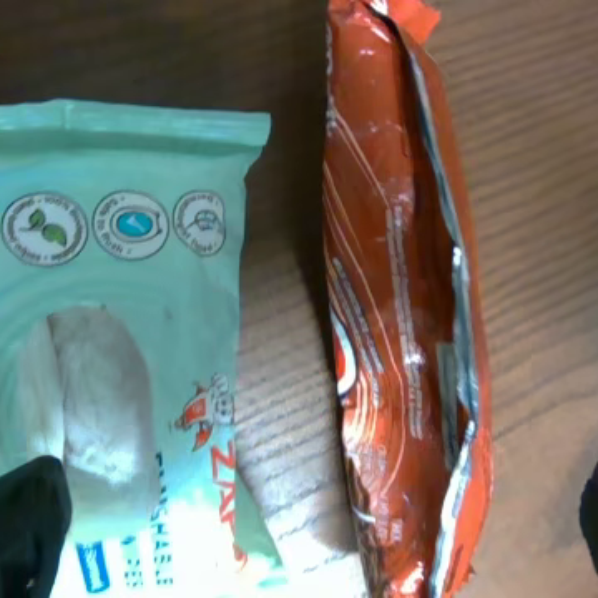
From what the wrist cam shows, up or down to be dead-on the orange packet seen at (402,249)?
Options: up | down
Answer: up
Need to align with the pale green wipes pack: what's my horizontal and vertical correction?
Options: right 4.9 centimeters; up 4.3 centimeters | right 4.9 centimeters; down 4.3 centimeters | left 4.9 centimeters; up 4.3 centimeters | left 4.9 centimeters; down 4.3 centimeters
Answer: left 4.9 centimeters; up 4.3 centimeters
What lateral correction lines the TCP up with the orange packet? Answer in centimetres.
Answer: right 1.9 centimeters
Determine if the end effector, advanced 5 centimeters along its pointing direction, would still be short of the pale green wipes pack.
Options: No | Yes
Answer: No
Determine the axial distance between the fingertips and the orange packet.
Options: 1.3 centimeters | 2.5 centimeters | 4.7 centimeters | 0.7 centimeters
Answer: 4.7 centimeters
